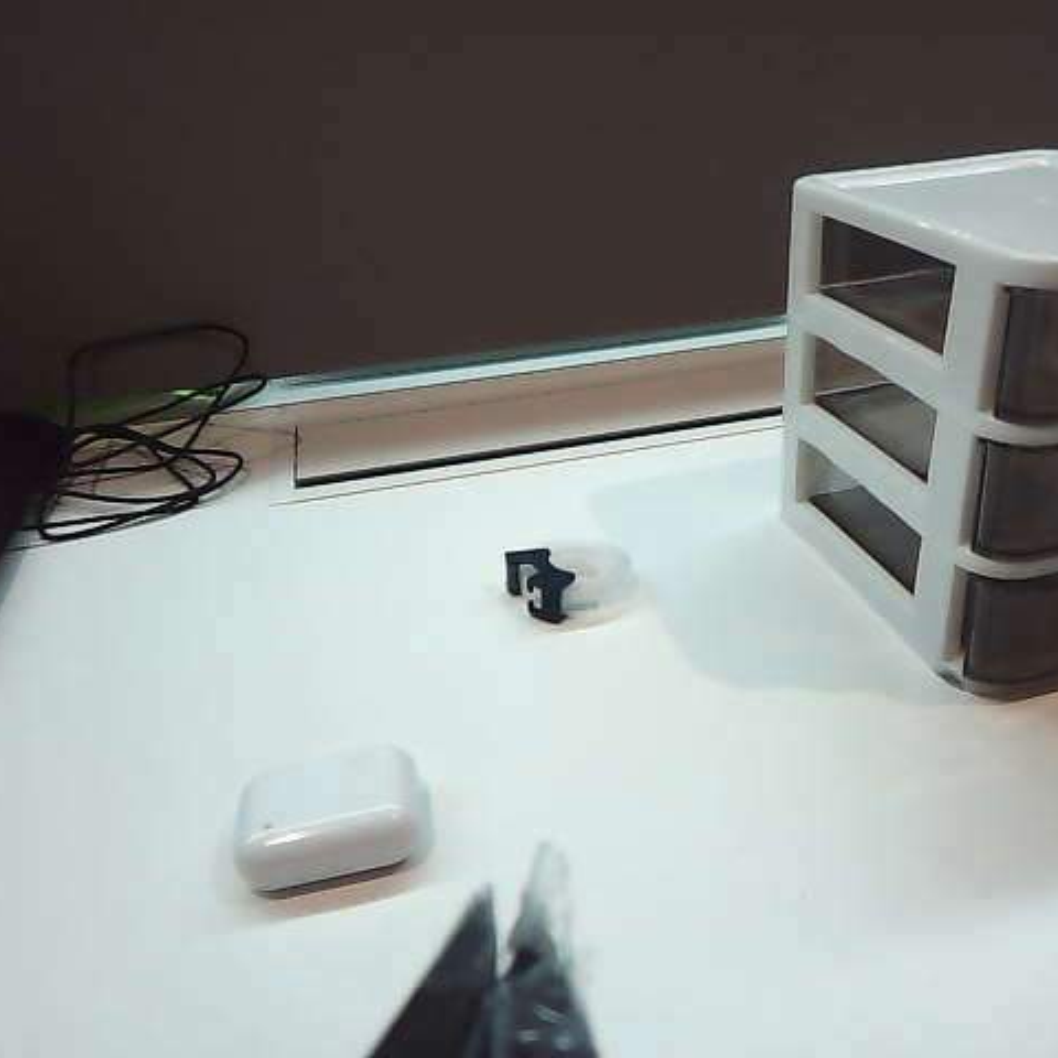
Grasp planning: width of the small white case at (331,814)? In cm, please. Best guess: 3.9 centimeters.
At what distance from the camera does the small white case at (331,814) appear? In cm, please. Its depth is about 30.4 centimeters.
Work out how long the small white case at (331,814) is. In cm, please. It comes to about 5.9 centimeters.
